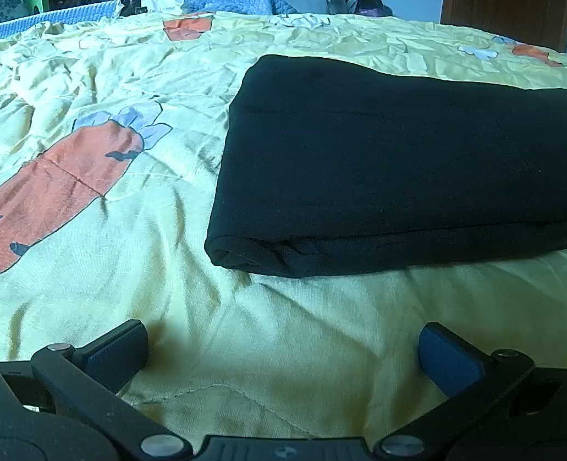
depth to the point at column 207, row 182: 220 mm
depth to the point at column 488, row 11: 1946 mm
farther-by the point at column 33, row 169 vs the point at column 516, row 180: 59 mm
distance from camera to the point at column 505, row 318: 148 mm
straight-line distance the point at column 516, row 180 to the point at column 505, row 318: 76 mm
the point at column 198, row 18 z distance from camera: 604 mm
